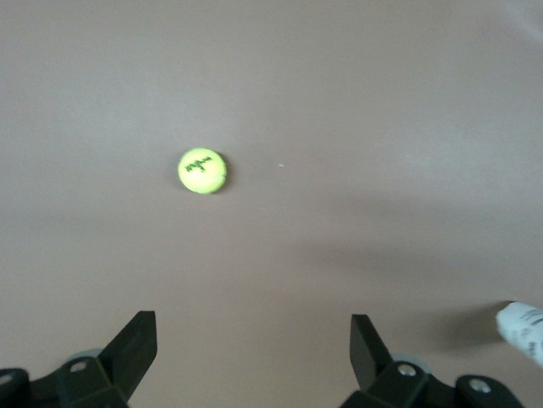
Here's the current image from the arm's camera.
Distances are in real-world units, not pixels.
Going straight from the spot at column 481, row 222 to the spot at column 139, row 283 covers 59.2 centimeters.
A string stretched from the spot at column 200, row 328 to the spot at column 21, row 300 would measure 31.7 centimeters.
The spot at column 200, row 328 has a depth from the camera of 57.8 centimeters.
The image puts the spot at column 481, row 222 at a depth of 54.9 centimeters.
In camera coordinates, the spot at column 219, row 271 has a depth of 56.4 centimeters.
In camera coordinates, the spot at column 98, row 18 has a depth of 51.8 centimeters.
